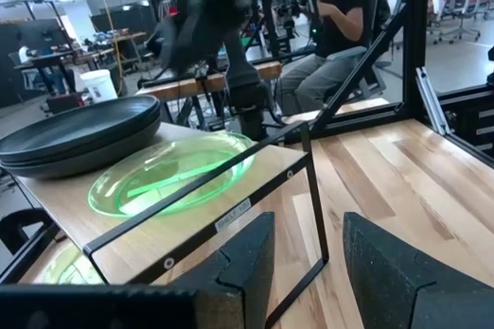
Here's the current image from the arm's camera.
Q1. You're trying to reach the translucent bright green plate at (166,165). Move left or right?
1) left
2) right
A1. 1

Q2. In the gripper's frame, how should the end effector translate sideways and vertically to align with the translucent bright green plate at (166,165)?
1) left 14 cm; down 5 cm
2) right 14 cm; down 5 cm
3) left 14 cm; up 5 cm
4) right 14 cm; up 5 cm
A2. 1

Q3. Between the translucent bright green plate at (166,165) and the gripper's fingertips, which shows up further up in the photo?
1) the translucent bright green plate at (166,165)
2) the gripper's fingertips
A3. 1

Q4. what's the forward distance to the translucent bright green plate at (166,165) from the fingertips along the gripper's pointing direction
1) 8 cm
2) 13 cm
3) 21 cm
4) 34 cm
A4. 3

